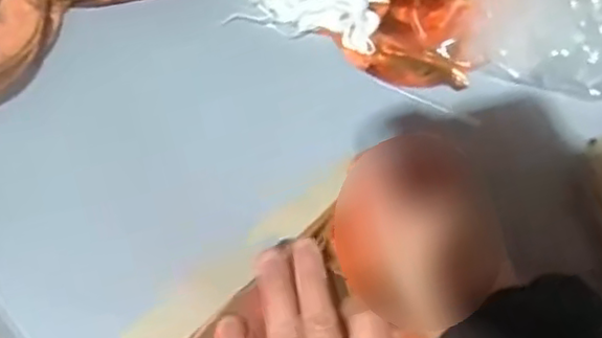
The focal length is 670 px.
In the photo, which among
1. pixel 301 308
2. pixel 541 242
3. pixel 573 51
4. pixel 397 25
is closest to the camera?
pixel 301 308

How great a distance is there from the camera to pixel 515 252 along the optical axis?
0.401m

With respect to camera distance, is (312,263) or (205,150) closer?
(312,263)

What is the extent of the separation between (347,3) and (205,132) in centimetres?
13.7

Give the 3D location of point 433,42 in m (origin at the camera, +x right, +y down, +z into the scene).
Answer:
(0.097, -0.092, 0.508)

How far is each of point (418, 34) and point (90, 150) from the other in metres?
0.253

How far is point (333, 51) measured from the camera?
19.41 inches

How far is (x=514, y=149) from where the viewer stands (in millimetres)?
447

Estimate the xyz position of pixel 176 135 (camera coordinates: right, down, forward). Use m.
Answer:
(-0.087, -0.023, 0.467)

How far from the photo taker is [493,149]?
1.467 ft

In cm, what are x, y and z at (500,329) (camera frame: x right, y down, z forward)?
(10.5, 8.4, 35.0)

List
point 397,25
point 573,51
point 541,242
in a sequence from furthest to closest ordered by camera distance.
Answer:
point 397,25
point 573,51
point 541,242

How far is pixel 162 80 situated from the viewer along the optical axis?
18.89 inches

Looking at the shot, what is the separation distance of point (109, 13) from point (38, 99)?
0.288 ft

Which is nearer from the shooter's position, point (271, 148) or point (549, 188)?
point (549, 188)

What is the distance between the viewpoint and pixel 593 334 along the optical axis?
0.328 m

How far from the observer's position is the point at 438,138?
17.68 inches

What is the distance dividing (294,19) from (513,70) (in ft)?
0.520

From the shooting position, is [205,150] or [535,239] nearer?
[535,239]

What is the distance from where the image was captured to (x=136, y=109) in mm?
468

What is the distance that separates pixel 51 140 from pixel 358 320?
241 millimetres

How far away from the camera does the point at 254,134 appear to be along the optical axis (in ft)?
1.556

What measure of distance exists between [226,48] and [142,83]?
0.216 ft
